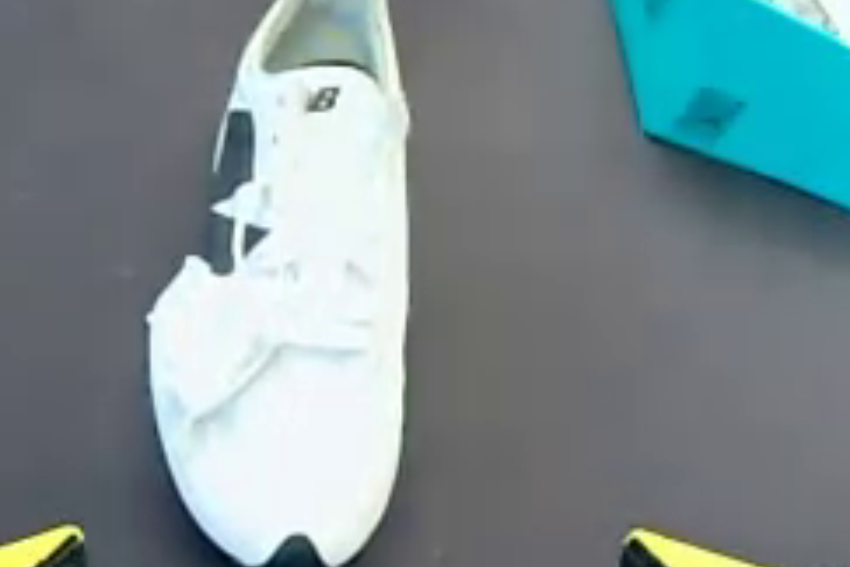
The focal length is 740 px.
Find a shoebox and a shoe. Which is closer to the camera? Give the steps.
Shoebox: pixel (739, 82), depth ≈ 45.5 cm
Shoe: pixel (281, 327), depth ≈ 27.1 cm
Depths: 27.1 < 45.5
Closer: shoe
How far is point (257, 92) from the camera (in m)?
0.315
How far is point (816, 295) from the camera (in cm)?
46.6
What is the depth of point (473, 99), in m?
0.484
